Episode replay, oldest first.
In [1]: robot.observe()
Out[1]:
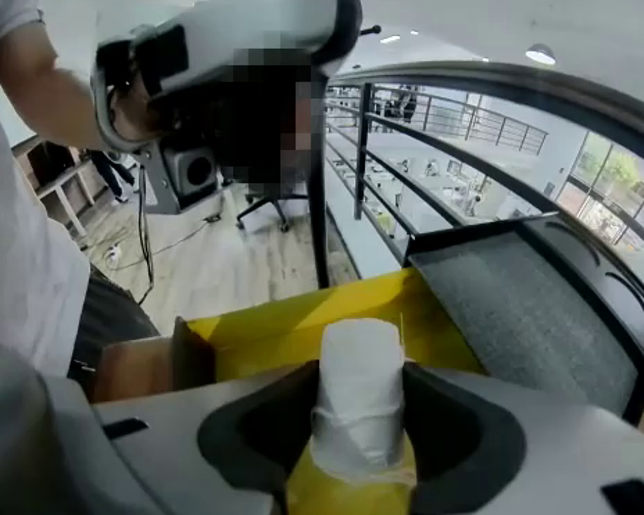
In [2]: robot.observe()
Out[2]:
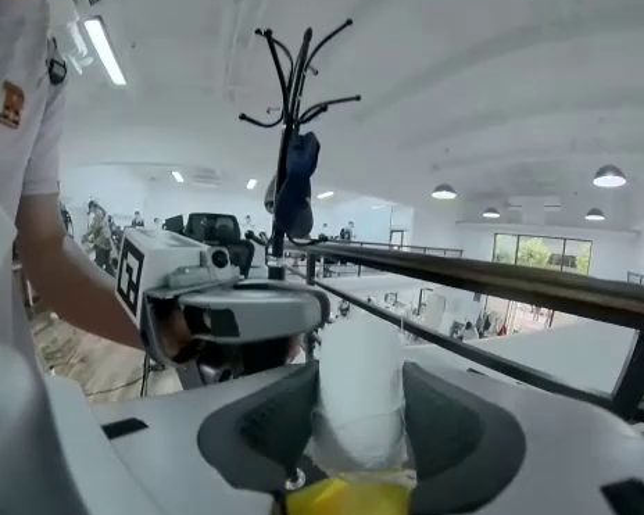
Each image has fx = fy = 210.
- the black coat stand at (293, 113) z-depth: 60 cm
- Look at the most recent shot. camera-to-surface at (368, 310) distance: 82 cm
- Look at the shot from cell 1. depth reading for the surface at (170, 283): 127 cm
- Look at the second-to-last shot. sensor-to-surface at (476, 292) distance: 13 cm
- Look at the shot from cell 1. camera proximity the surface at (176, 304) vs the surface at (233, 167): The surface at (233, 167)
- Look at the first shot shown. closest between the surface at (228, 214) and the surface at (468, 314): The surface at (468, 314)
